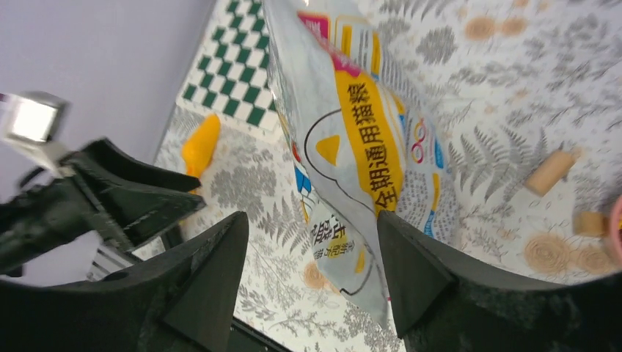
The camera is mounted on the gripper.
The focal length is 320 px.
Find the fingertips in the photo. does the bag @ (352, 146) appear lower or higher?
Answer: Higher
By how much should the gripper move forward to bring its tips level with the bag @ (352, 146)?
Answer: 8.3 centimetres
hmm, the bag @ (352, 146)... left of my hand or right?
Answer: Right
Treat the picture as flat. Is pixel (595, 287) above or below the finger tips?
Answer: Below
